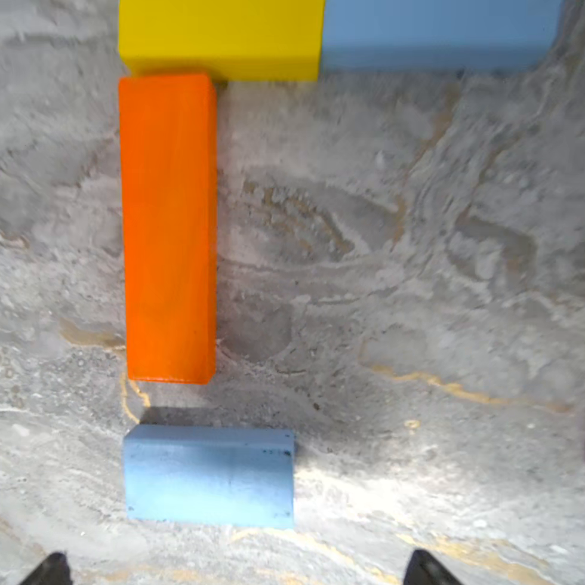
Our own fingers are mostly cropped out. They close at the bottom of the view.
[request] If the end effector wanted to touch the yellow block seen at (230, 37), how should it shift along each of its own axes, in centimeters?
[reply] 0.5 centimeters left, 11.1 centimeters up and 8.1 centimeters forward.
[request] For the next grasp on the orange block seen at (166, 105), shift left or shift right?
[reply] Left.
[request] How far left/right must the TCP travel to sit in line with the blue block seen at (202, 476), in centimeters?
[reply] 1.6 centimeters left.
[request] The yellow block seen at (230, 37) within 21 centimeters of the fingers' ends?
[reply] Yes.
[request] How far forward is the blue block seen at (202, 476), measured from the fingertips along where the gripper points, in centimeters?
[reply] 4.5 centimeters.
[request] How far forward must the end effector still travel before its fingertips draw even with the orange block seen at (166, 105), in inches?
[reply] 3.2 inches.
